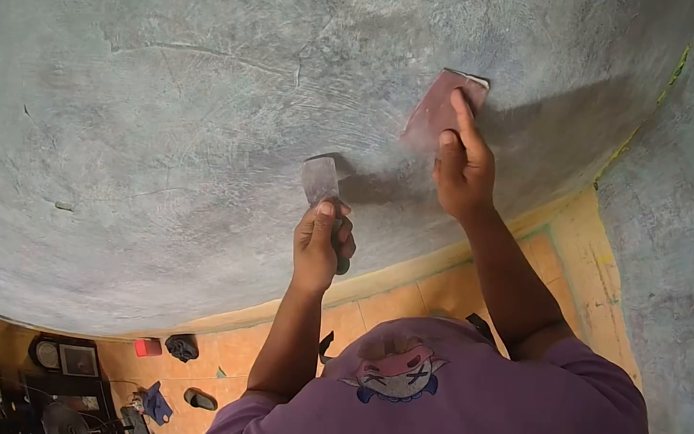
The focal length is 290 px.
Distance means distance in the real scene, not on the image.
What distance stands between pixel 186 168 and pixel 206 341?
1619 mm

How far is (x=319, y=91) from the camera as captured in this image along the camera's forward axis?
0.752 ft

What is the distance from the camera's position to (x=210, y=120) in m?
0.222

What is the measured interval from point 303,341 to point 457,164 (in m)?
0.296

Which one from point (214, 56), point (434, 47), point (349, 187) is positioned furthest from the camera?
point (349, 187)

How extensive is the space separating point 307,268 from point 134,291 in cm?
58.4

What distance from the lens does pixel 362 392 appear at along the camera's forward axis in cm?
24.9

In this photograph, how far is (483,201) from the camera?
307mm

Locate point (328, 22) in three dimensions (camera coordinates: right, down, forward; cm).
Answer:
(-1.2, -13.4, 16.8)

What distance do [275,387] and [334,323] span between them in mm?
1053

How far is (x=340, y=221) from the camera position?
1.176 feet

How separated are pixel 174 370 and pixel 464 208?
2.030 meters

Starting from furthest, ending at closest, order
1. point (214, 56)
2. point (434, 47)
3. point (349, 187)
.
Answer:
point (349, 187) > point (434, 47) > point (214, 56)

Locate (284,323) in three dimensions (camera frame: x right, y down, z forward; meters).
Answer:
(-0.083, 0.143, 0.366)

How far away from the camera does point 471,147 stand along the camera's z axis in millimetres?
276

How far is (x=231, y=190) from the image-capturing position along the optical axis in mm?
329

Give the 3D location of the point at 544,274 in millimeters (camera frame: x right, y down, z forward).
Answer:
(1016, 310, 1233)

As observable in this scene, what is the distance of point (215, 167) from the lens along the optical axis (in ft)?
0.926

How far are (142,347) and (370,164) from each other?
203.1cm

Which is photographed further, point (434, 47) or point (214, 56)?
point (434, 47)

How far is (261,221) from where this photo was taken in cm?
42.4
